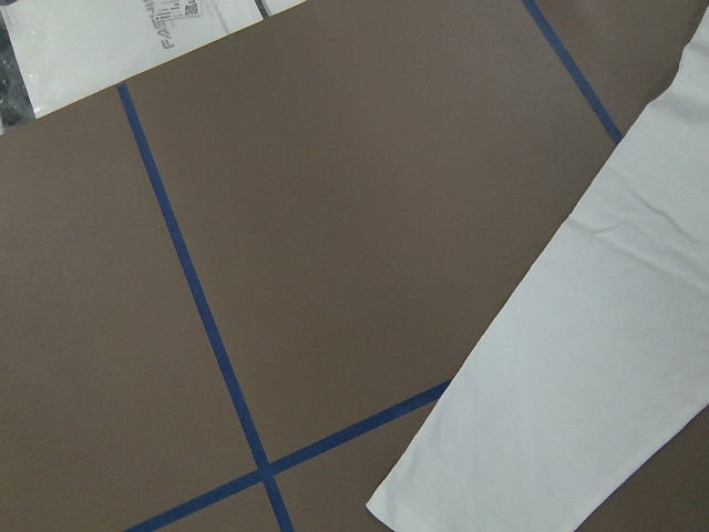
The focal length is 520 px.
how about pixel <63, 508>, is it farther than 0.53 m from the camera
No
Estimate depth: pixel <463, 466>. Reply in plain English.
0.406 m, roughly.
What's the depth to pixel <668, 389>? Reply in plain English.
It's 0.410 m away.
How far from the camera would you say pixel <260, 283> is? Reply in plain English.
About 0.454 m from the camera.
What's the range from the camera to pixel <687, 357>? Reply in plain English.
It's about 0.415 m away.
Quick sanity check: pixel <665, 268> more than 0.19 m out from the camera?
Yes
